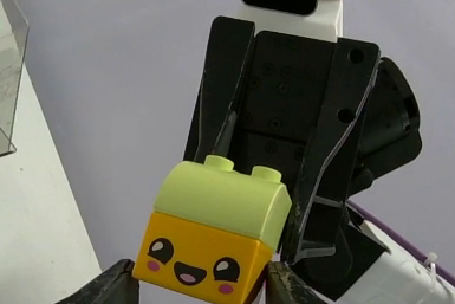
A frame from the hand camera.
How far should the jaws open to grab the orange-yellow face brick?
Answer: 1.9 centimetres
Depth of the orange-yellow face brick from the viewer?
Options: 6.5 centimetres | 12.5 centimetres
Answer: 12.5 centimetres
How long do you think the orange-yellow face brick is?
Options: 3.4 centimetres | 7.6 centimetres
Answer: 3.4 centimetres
